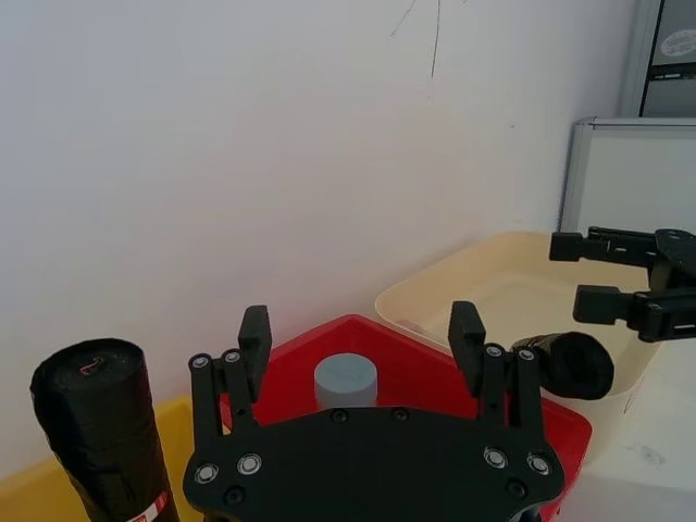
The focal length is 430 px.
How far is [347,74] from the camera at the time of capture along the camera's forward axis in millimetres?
410

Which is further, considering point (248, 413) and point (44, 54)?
point (44, 54)

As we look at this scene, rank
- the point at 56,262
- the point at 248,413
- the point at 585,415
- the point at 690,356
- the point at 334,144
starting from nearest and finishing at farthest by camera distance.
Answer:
the point at 248,413
the point at 56,262
the point at 585,415
the point at 334,144
the point at 690,356

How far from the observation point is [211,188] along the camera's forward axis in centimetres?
34.0

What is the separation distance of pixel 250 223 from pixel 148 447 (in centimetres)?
20.0

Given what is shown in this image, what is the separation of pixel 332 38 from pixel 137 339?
30.7 centimetres

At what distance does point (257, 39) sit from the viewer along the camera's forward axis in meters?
0.34

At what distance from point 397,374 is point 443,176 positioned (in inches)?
10.79

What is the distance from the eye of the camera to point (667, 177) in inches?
28.32

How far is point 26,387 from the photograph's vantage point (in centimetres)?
27.5

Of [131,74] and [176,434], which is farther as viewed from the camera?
[176,434]

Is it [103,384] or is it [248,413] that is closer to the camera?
[248,413]

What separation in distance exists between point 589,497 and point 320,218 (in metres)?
0.32

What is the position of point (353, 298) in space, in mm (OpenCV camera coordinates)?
(8, 42, 493)

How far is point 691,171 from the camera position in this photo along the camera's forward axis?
69.7 centimetres

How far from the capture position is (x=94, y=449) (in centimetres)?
20.4

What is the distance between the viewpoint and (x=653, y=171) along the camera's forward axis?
2.397 feet

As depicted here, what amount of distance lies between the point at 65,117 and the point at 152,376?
0.645ft

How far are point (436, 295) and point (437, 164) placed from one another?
16.7 centimetres

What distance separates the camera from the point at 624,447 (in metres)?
0.36

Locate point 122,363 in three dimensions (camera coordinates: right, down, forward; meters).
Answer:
(-0.115, 0.052, 0.217)

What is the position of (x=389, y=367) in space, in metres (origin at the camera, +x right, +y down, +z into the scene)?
(0.041, 0.101, 0.415)

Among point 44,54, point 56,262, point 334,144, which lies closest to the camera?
point 44,54
